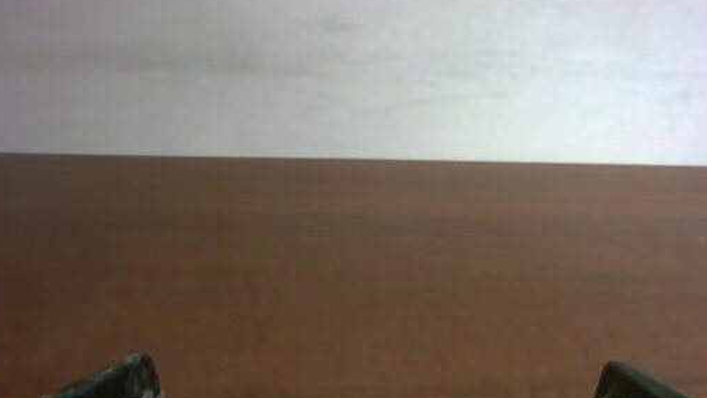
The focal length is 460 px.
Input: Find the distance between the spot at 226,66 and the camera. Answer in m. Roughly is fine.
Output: I'd say 0.59 m.
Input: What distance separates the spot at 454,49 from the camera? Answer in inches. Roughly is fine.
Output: Looks like 22 in.
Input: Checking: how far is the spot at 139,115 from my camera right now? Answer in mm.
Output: Approximately 627 mm.
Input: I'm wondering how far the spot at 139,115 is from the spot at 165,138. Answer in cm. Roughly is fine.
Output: That's roughly 4 cm.
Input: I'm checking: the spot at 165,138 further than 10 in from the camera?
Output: Yes.
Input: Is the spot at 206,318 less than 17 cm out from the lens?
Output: No.
